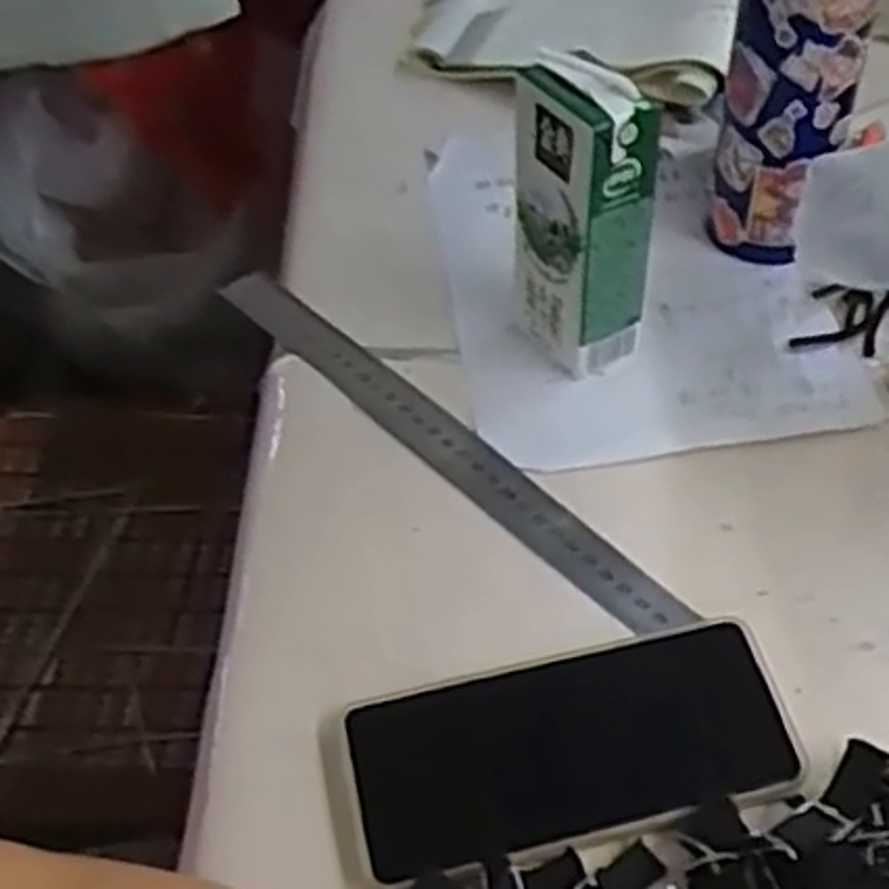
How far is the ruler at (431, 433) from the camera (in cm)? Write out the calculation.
Edges: (239, 277), (671, 630)
Physical size ≈ 25.5 cm
Size in pixels = √((671 - 239)² + (630 - 277)²) = 558 px
Focal length ≈ 1170 px
Depth = focal length · physical size / size in pixels = 1170 · 25.5 / 558 = 53.5 cm
